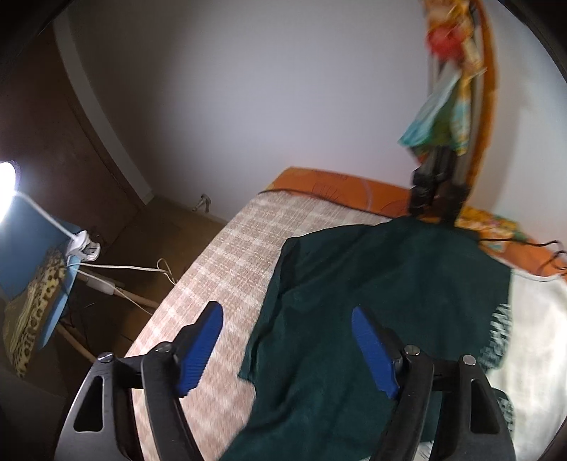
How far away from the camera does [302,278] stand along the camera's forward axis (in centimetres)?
23.9

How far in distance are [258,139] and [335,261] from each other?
30.7 centimetres

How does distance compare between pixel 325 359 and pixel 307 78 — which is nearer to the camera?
pixel 325 359

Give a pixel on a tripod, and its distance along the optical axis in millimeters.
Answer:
[435, 184], 208 millimeters

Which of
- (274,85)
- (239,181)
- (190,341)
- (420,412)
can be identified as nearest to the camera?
(420,412)

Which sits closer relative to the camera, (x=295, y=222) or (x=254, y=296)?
(x=254, y=296)

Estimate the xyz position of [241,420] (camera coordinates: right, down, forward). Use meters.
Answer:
(-0.044, 0.169, 0.160)

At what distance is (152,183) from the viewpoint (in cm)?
103.3

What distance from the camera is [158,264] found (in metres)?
0.858

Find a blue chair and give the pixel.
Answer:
[22, 251]

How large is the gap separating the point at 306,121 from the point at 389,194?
0.177m

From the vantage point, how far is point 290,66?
24.1cm

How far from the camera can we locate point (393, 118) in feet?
0.775

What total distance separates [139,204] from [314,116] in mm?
1294

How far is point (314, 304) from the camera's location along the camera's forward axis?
214 mm

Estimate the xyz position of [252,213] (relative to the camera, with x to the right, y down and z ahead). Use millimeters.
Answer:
(-55, -53, 343)

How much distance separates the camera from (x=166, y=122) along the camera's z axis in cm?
50.5

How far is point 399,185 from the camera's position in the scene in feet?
1.020

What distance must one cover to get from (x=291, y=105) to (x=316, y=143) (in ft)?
0.261
